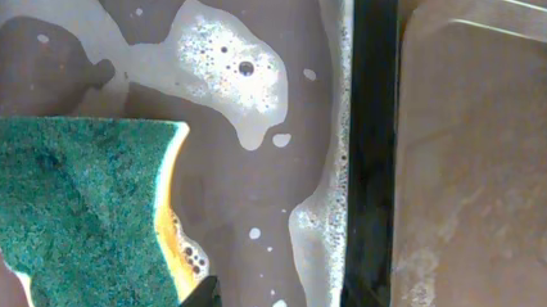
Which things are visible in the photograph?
The photograph shows a green and yellow sponge, white suds, a brownish-grey surface, a black strip and part of a brownish panel at the right.
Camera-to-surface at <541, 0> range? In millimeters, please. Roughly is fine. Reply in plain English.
Measured from the camera, the surface at <541, 0> is 254 mm away.
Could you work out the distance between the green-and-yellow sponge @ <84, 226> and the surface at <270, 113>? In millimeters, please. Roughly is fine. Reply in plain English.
Going straight from the green-and-yellow sponge @ <84, 226> to the surface at <270, 113> covers 94 mm.
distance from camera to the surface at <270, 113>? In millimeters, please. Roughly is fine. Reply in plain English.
The depth at the surface at <270, 113> is 200 mm.
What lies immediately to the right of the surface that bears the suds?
A black vertical strip
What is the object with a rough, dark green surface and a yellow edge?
It is a scouring sponge.
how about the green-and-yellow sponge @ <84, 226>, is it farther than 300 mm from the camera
nope
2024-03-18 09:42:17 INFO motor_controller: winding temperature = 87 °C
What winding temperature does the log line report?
The log line reports a winding temperature of 87 °C.
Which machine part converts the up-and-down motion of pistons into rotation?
The crankshaft
